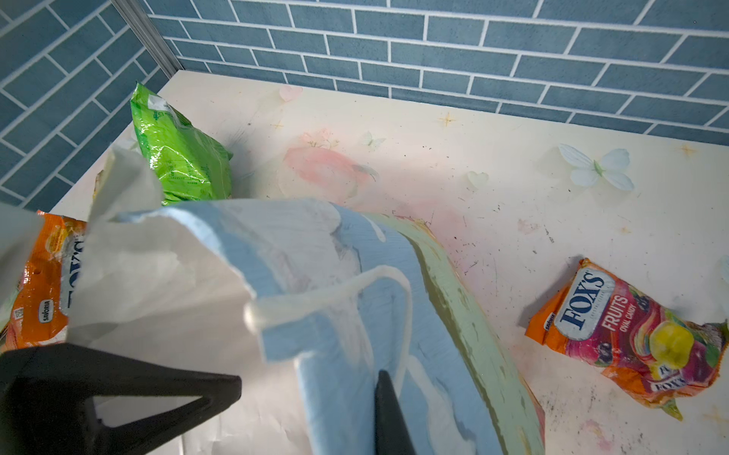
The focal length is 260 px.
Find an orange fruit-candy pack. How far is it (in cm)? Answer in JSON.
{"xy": [601, 323], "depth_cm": 27.7}
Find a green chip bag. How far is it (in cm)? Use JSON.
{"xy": [188, 158], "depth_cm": 34.5}
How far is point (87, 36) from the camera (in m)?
0.50
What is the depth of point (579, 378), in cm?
29.6
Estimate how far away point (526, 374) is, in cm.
30.1
